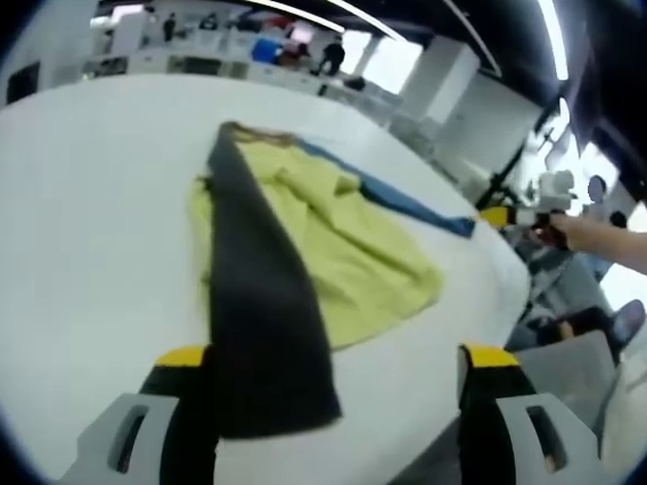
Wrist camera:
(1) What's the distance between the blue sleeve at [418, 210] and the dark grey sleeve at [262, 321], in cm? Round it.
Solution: About 38 cm
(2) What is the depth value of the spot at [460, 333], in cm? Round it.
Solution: About 25 cm
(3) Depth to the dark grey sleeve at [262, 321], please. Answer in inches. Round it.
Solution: About 6 in
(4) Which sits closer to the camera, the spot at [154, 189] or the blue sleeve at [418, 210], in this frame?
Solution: The spot at [154, 189]
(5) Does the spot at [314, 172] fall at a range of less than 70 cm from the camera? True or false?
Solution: True
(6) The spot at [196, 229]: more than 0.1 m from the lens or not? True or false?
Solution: True
